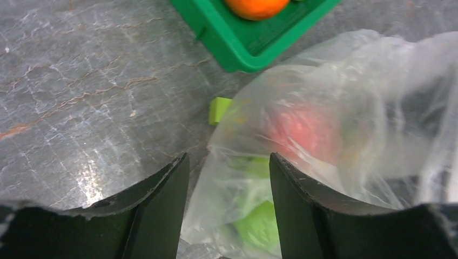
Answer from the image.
the bag located at (350,109) lateral side relative to the gripper - Right
distance from camera to the orange located at (256,10) - 24 centimeters
the bag located at (350,109) forward separation from the gripper tips along the tool axis - 8 centimeters
